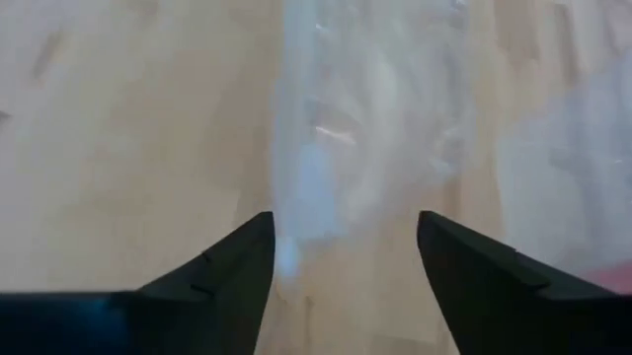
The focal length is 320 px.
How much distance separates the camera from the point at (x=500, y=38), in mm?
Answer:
280 millimetres
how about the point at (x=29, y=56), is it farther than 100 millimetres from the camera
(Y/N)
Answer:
Y
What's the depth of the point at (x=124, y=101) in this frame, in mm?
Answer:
195 millimetres
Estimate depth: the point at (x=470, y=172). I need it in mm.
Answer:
229 millimetres
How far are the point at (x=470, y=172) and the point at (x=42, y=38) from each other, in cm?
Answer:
29.3 centimetres
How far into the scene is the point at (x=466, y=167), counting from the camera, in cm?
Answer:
23.0 centimetres
